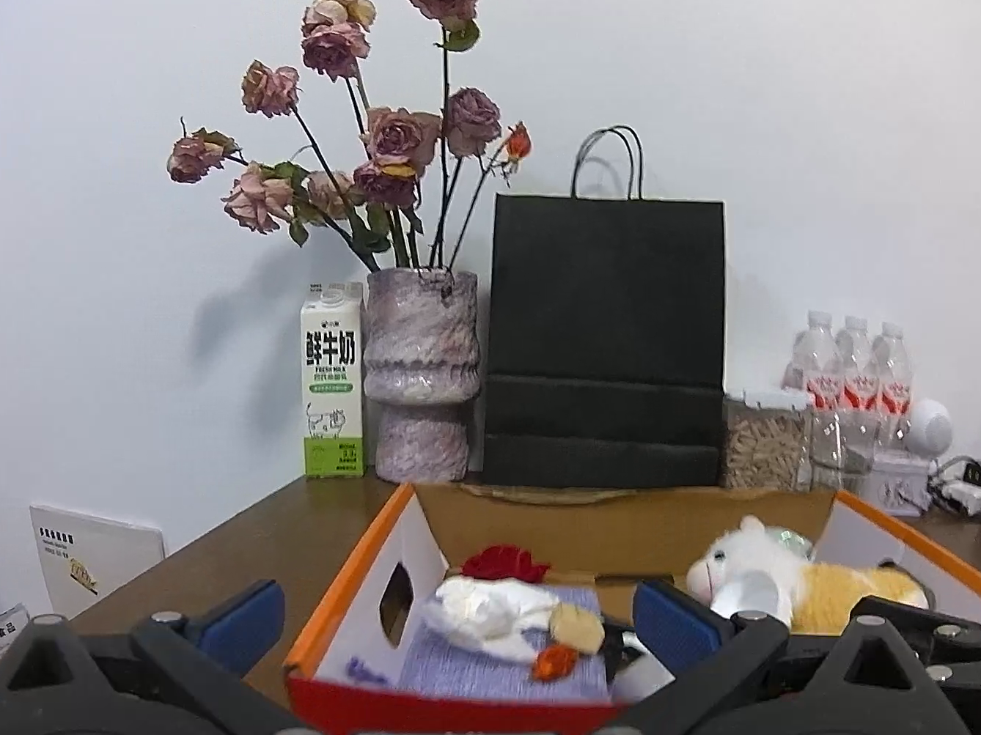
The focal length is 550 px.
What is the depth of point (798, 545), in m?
0.287
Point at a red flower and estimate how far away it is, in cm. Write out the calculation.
Position in the image: (498, 560)
Edges: (467, 559), (548, 566)
Size in the image = √((548 - 467)² + (566 - 559)²) = 81 px
Real size ≈ 5.4 cm
Depth = focal length · real size / size in the image = 550 · 5.4 / 81 = 36.7 cm
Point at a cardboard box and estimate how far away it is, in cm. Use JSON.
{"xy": [600, 541], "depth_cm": 37.2}
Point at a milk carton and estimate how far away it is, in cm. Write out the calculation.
Position in the image: (331, 313)
Edges: (331, 284), (333, 475)
Size in the image = √((333 - 331)² + (475 - 284)²) = 191 px
Real size ≈ 23.2 cm
Depth = focal length · real size / size in the image = 550 · 23.2 / 191 = 66.8 cm
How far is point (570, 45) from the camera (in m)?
0.579
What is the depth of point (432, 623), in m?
0.230
